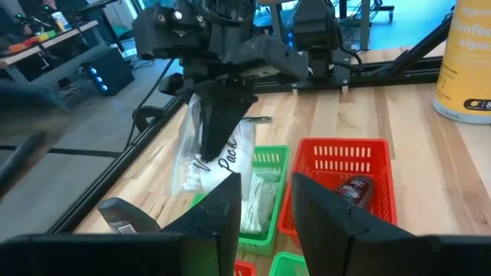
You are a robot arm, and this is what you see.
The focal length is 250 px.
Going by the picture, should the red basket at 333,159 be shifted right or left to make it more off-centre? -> Right.
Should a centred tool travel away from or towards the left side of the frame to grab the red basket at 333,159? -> Away from.
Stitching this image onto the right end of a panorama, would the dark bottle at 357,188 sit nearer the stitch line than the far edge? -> No.
